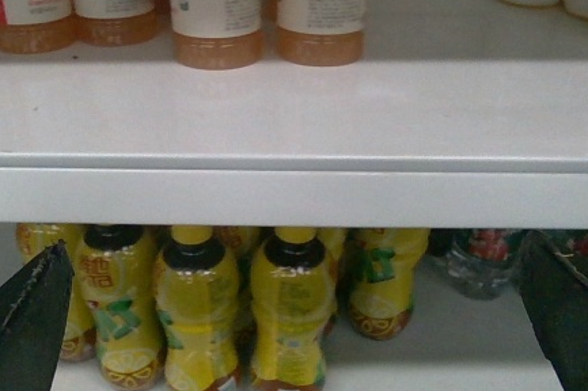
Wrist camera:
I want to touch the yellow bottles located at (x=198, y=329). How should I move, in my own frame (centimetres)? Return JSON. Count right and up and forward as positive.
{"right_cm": -4.0, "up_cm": -26.1, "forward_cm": 20.9}
